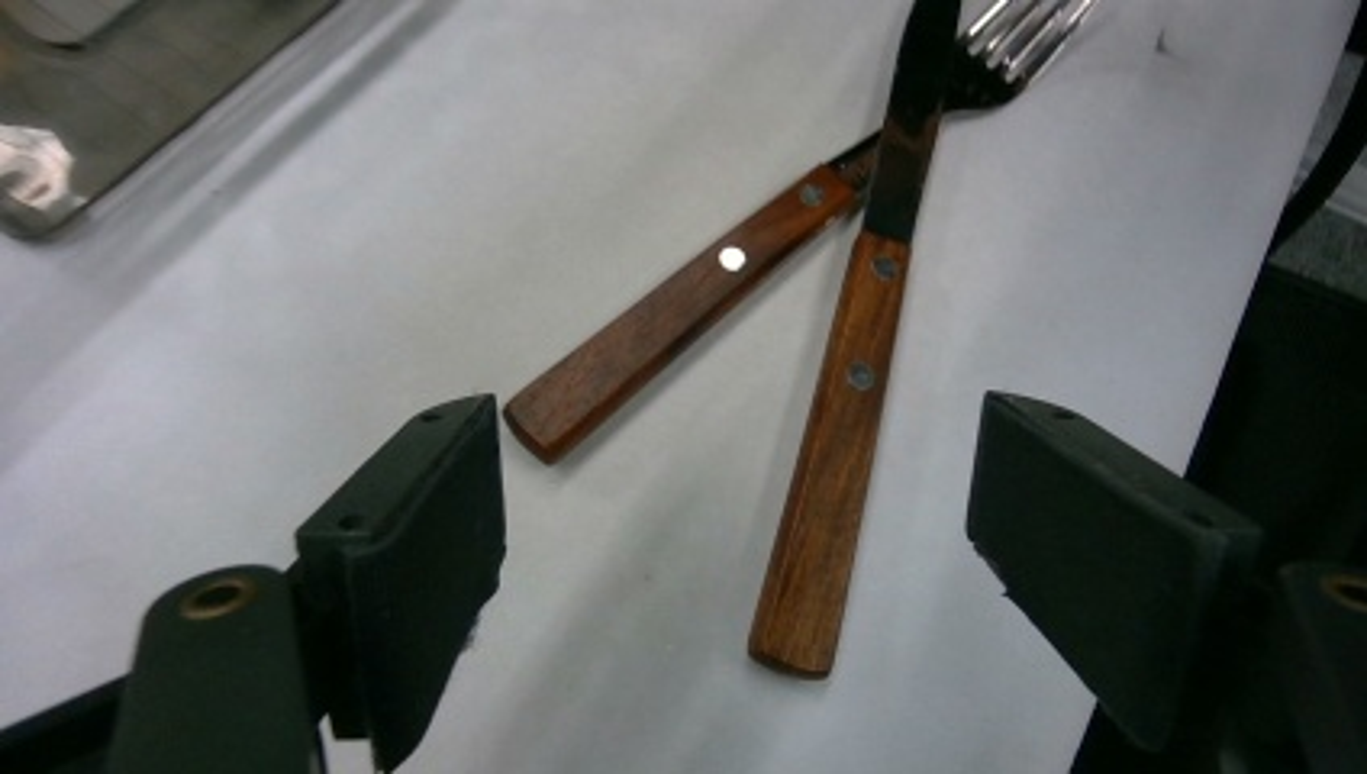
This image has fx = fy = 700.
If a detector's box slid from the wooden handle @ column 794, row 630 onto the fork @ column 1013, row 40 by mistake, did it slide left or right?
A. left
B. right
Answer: B
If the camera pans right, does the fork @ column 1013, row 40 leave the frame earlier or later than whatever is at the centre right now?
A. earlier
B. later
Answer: B
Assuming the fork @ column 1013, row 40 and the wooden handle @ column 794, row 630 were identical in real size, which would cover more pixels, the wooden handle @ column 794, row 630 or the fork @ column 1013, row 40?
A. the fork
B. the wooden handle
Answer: B
